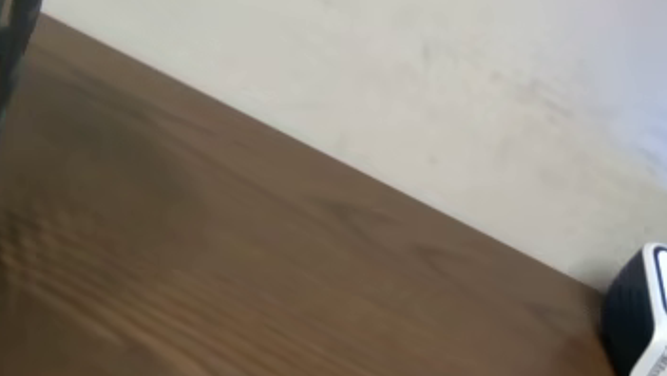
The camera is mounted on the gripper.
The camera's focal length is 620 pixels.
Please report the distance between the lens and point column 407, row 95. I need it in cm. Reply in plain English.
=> The depth of point column 407, row 95 is 57.9 centimetres.
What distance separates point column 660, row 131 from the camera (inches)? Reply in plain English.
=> The range from the camera to point column 660, row 131 is 21.5 inches.
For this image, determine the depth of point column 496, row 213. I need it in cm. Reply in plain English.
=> Seen from the camera, point column 496, row 213 lies at a depth of 60.7 centimetres.
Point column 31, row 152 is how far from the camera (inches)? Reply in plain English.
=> Point column 31, row 152 has a depth from the camera of 16.3 inches.
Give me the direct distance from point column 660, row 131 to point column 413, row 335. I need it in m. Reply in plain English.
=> The 3D distance between point column 660, row 131 and point column 413, row 335 comes to 0.306 metres.
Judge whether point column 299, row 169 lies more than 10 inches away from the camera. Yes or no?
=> yes
